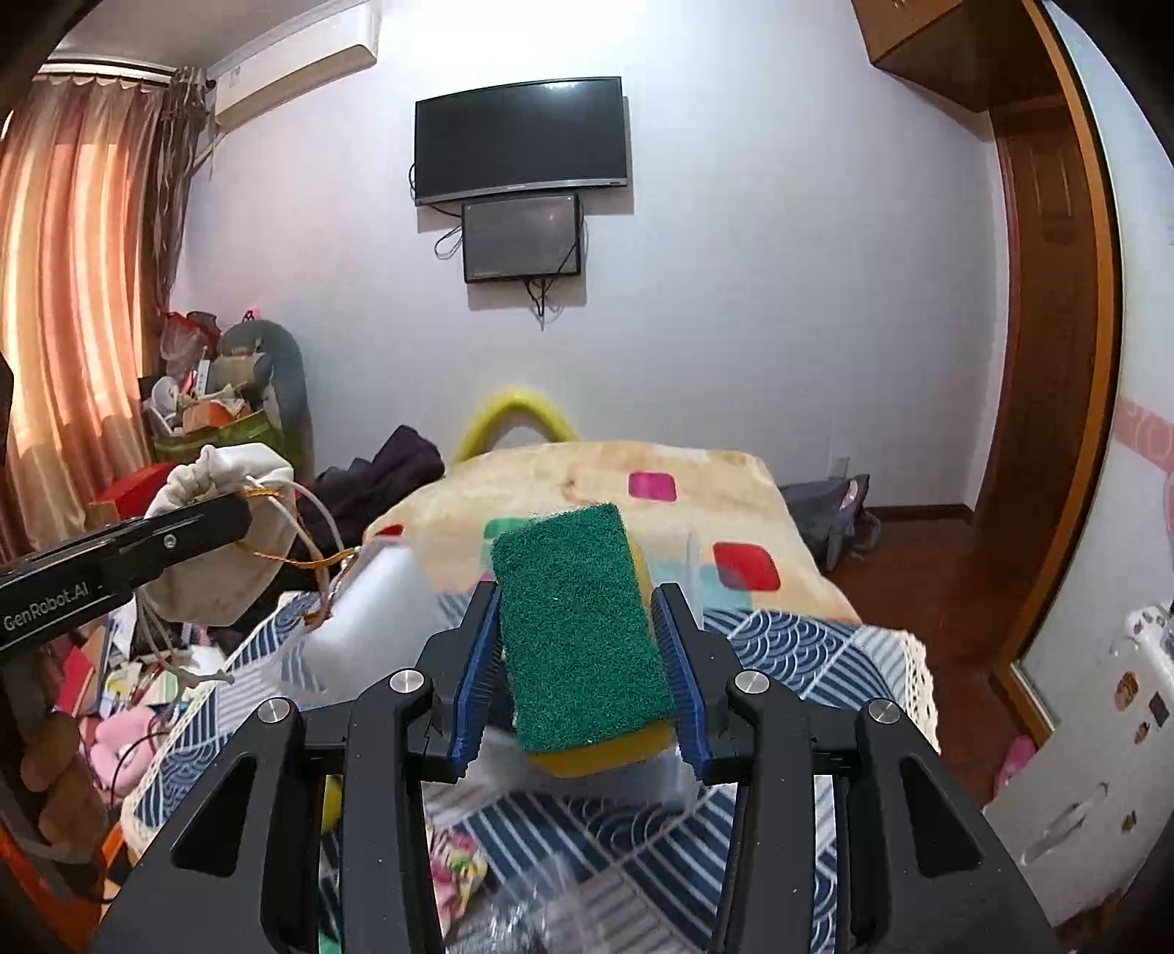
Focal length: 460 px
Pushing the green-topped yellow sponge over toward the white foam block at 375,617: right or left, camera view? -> left
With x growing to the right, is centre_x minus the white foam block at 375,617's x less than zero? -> no
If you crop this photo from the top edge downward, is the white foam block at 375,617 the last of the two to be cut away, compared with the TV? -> yes
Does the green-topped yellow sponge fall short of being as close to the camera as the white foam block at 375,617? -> no
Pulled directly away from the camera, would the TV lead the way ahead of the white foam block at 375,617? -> yes
